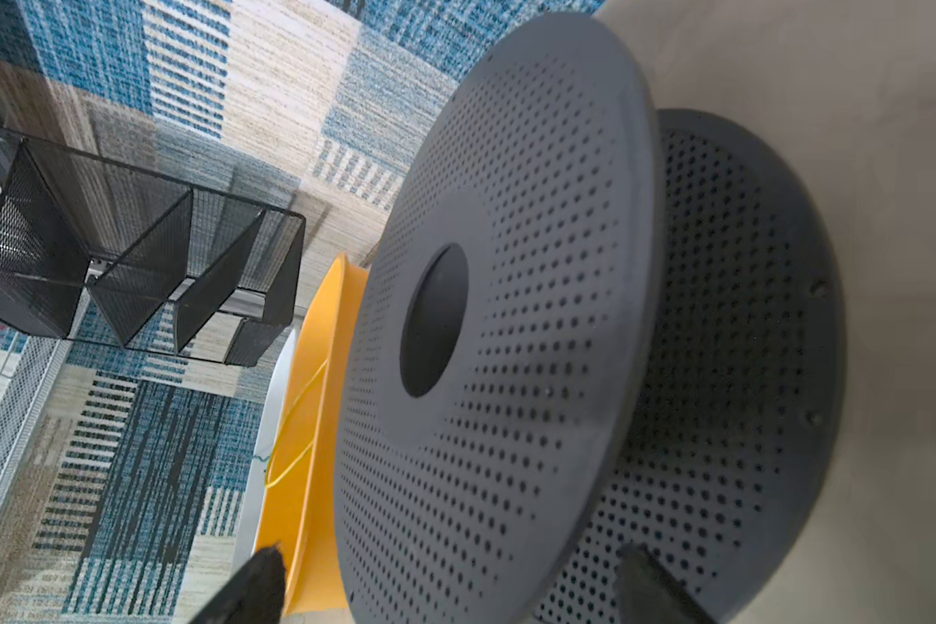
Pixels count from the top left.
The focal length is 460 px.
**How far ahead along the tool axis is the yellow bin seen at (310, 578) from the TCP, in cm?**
For the fingertips to be even with the yellow bin seen at (310, 578), the arm must advance 10.7cm.

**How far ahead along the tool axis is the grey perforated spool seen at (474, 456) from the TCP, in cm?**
For the fingertips to be even with the grey perforated spool seen at (474, 456), the arm must advance 2.8cm.

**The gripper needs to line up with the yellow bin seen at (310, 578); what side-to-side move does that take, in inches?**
Compared with the fingertips, the yellow bin seen at (310, 578) sits off to the side by 3.0in left.

